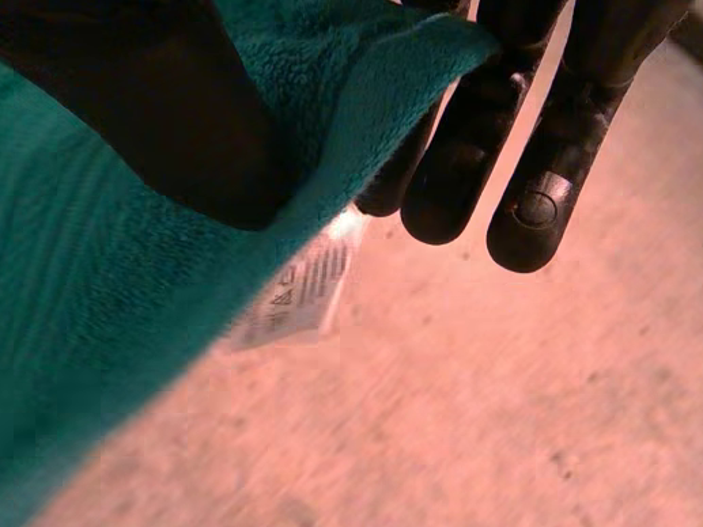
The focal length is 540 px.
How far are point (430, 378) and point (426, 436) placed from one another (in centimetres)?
7.0

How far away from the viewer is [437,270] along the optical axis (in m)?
0.727

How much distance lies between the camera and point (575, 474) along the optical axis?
64.8cm

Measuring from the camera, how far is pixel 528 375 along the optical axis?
0.693 m

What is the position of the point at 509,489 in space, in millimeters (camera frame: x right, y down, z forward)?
(182, 262, 618)

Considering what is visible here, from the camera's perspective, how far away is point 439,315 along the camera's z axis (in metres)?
0.698

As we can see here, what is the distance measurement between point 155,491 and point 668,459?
627 mm

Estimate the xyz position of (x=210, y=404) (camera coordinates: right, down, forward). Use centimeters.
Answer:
(-15.2, 15.1, 57.8)

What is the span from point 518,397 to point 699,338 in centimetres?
34.4

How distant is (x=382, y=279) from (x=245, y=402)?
0.233 metres

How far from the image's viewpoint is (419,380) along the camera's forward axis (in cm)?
65.0

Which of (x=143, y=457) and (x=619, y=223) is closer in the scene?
(x=143, y=457)

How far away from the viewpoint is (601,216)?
860 millimetres

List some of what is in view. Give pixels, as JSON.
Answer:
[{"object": "white label", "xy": [294, 294]}, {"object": "towel", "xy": [36, 289]}]

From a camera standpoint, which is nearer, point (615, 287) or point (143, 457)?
point (143, 457)

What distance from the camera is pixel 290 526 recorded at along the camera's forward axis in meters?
0.545

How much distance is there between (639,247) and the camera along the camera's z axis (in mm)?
852
